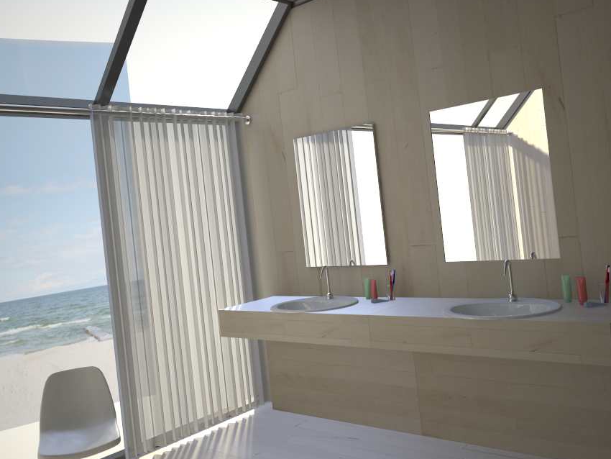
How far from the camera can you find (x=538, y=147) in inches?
128

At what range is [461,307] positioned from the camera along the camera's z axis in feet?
10.9

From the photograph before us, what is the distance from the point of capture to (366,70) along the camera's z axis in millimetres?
3882

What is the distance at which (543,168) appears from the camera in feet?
10.6

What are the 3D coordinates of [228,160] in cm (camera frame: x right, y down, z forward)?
(-54, -48, 443)

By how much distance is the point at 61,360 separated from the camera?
1335 cm

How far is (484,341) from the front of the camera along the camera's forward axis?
9.72ft

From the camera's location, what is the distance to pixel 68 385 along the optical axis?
3.29m

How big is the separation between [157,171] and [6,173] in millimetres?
10292

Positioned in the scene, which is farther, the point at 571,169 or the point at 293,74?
the point at 293,74

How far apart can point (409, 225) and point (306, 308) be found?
868mm

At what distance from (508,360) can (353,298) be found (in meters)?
1.01

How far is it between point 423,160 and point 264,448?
1923 millimetres

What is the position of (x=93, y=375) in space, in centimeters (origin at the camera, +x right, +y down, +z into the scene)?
(-110, 76, 333)

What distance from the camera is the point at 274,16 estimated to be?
4.27m

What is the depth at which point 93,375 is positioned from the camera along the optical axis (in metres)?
3.33

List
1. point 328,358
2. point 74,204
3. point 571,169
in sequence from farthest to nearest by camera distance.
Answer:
point 74,204 → point 328,358 → point 571,169

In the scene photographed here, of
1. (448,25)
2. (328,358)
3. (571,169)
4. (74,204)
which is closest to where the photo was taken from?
(571,169)

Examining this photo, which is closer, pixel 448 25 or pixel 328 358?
pixel 448 25

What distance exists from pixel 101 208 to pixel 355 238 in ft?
5.07

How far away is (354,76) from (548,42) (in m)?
1.21

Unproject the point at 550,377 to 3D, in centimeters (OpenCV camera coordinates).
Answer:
(121, 73, 318)

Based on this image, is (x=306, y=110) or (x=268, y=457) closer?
(x=268, y=457)
